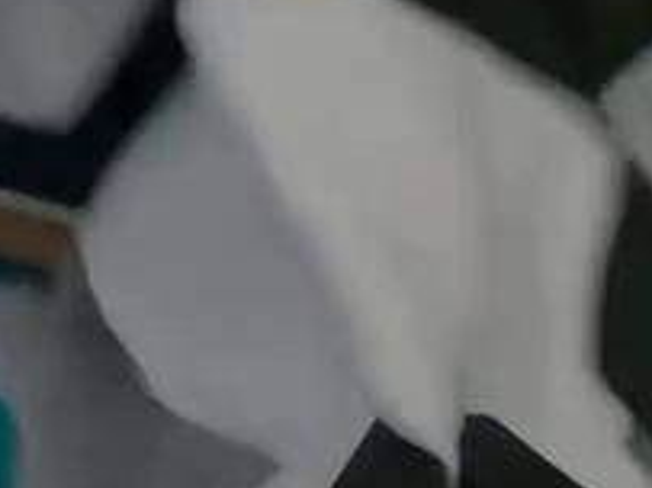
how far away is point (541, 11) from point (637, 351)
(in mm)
72 mm
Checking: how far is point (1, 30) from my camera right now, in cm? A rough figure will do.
18 cm
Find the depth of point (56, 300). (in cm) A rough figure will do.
27 cm
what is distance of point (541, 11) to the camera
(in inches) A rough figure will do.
8 in
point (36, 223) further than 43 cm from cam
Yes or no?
no
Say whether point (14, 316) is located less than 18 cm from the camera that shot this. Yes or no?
no
